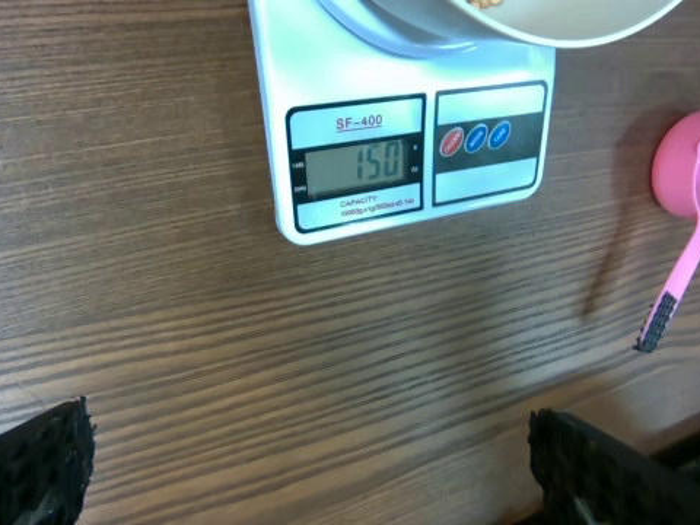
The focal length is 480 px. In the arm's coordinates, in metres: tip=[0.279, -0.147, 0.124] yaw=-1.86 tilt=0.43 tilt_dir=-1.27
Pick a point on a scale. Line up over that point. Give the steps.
Scale: pixel (407, 110)
Where the gripper would land: (218, 273)
Gap right in the picture ≈ 0.084 m
Gap up in the picture ≈ 0.075 m
Picture right, in the arm's axes = (cos(yaw), sin(yaw)) = (cos(-1.86), sin(-1.86)) = (-0.285, -0.958)
Picture up, in the arm's axes = (-sin(yaw), cos(yaw)) = (0.958, -0.285)
Move = gap right × picture right + gap up × picture up = 0.084 × (-0.285, -0.958) + 0.075 × (0.958, -0.285) = (0.048, -0.102) m
Target = tip + move = (0.279, -0.147) + (0.048, -0.102) = (0.327, -0.249) m
Length of the move = √(0.048² + (-0.102)²) = 0.113 m
Lined up already (within 0.02 m)? 0.113 ≥ 0.02, so no
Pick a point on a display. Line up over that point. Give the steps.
Display: pixel (359, 166)
Where the gripper would land: (218, 273)
Gap right in the picture ≈ 0.062 m
Gap up in the picture ≈ 0.050 m
Picture right, in the arm's axes = (cos(yaw), sin(yaw)) = (cos(-1.86), sin(-1.86)) = (-0.285, -0.958)
Picture up, in the arm's axes = (-sin(yaw), cos(yaw)) = (0.958, -0.285)
Move = gap right × picture right + gap up × picture up = 0.062 × (-0.285, -0.958) + 0.050 × (0.958, -0.285) = (0.030, -0.074) m
Target = tip + move = (0.279, -0.147) + (0.030, -0.074) = (0.309, -0.221) m
Length of the move = √(0.030² + (-0.074)²) = 0.080 m
Lined up already (within 0.02 m)? 0.080 ≥ 0.02, so no
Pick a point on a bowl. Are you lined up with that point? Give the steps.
Bowl: pixel (463, 24)
Where the gripper would land: (218, 273)
Gap right in the picture ≈ 0.058 m
Gap up in the picture ≈ 0.091 m
Picture right, in the arm's axes = (cos(yaw), sin(yaw)) = (cos(-1.86), sin(-1.86)) = (-0.285, -0.958)
Picture up, in the arm's axes = (-sin(yaw), cos(yaw)) = (0.958, -0.285)
Move = gap right × picture right + gap up × picture up = 0.058 × (-0.285, -0.958) + 0.091 × (0.958, -0.285) = (0.071, -0.081) m
Target = tip + move = (0.279, -0.147) + (0.071, -0.081) = (0.350, -0.228) m
Length of the move = √(0.071² + (-0.081)²) = 0.108 m
Lined up (within 0.02 m)? 0.108 ≥ 0.02, so no
